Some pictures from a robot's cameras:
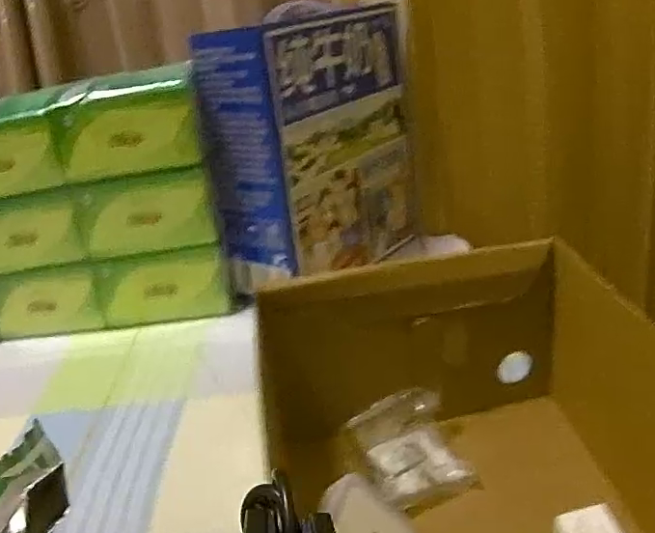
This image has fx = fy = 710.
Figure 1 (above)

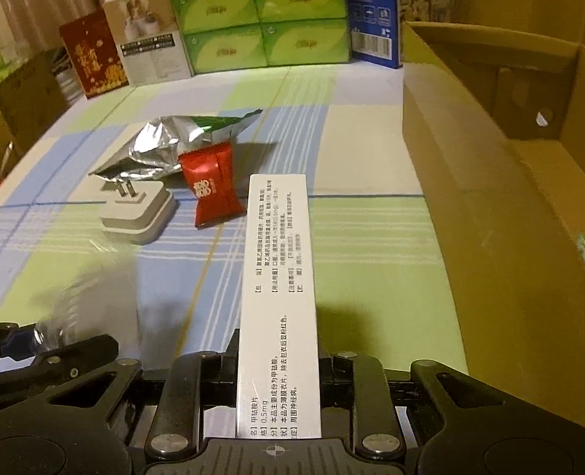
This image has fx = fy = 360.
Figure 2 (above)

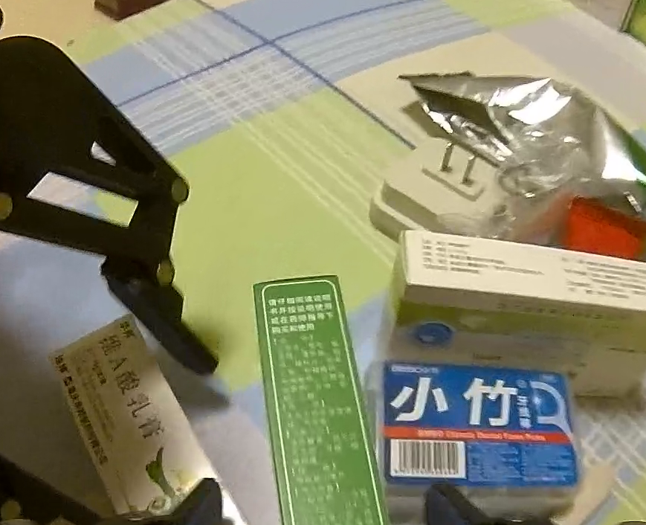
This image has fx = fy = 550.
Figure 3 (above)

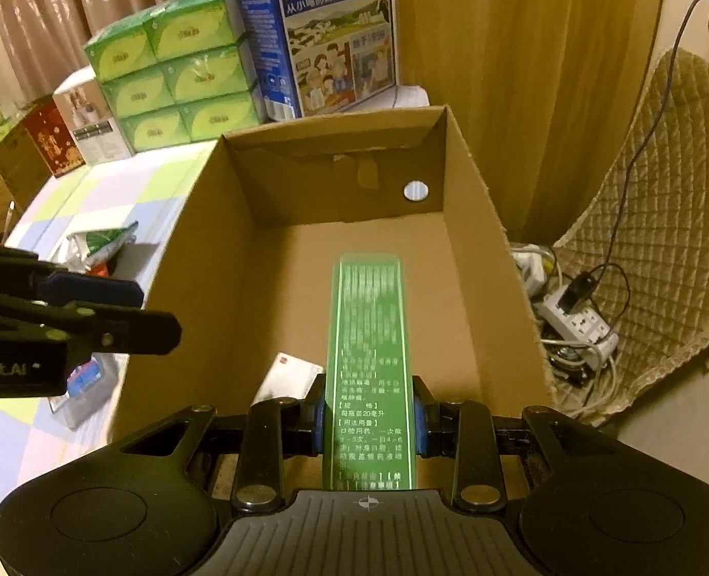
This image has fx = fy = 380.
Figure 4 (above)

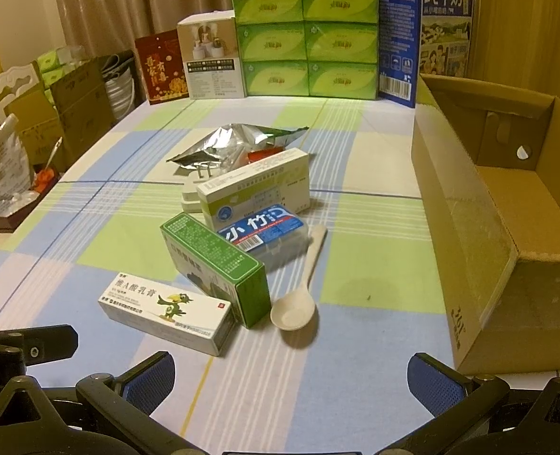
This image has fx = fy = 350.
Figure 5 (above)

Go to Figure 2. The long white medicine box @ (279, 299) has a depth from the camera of 4.2 inches.
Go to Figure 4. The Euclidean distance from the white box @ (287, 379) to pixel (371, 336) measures 7.1 inches.
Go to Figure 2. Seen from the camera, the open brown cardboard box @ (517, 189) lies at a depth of 5.0 inches.
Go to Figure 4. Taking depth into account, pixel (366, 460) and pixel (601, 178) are 36.3 inches apart.
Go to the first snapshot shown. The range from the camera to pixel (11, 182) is 25.9 inches.
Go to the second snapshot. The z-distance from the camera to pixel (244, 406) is 3.4 inches.
